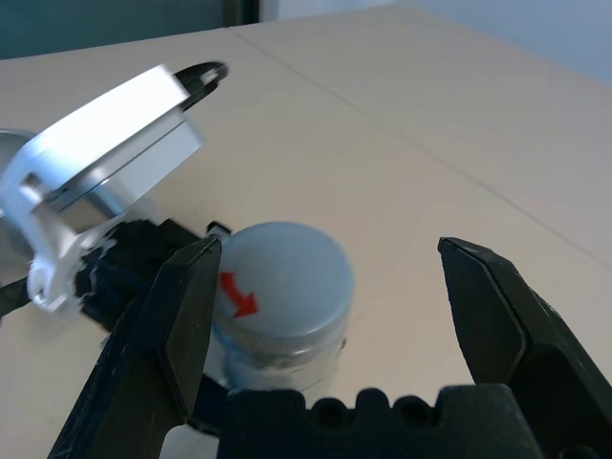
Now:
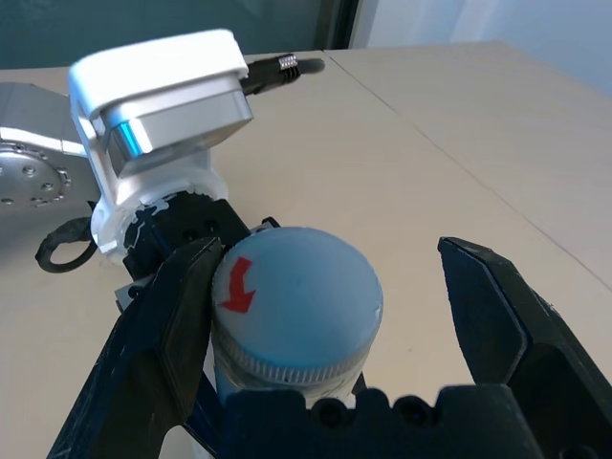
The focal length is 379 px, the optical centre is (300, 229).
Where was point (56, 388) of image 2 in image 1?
out of view
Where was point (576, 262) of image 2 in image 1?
[516, 208]
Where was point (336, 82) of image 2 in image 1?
[253, 59]
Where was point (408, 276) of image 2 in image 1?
[361, 252]
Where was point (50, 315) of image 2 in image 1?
out of view
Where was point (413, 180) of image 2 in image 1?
[349, 150]
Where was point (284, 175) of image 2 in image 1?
[212, 166]
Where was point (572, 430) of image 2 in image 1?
on the gripper
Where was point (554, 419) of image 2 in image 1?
on the gripper
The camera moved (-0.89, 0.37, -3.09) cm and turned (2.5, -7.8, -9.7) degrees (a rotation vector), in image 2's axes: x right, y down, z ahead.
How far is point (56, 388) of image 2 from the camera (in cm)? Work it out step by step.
In image 1: out of view, so can't triangulate
Estimated depth ~ 26.7 cm
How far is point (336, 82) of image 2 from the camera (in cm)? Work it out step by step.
In image 1: (253, 59)
Lens distortion: small
Corrected for the turn = (253, 59) rotated by (-2.5, 7.8, 9.7) degrees = (332, 78)
Disparity in x = 332 - 336 = -4 px, too small to triangulate
Estimated depth ~ 72.6 cm
